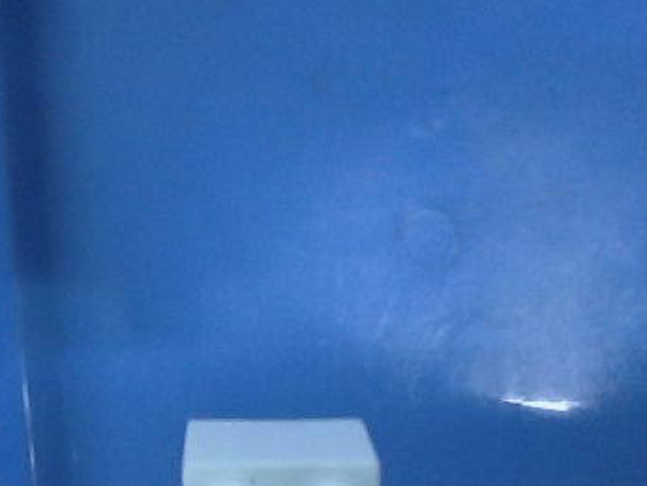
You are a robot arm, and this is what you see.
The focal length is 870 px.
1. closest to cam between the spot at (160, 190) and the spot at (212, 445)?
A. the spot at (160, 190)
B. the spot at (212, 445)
B
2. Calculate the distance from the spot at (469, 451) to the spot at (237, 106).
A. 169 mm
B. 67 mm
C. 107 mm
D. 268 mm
C
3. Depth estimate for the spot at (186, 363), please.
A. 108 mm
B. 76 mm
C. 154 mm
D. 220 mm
D
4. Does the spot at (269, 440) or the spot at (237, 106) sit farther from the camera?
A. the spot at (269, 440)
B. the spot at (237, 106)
B
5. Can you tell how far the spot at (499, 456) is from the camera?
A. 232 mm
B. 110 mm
A
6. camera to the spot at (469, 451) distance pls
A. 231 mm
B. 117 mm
A
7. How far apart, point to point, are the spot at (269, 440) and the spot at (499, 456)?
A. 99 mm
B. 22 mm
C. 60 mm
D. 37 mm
A
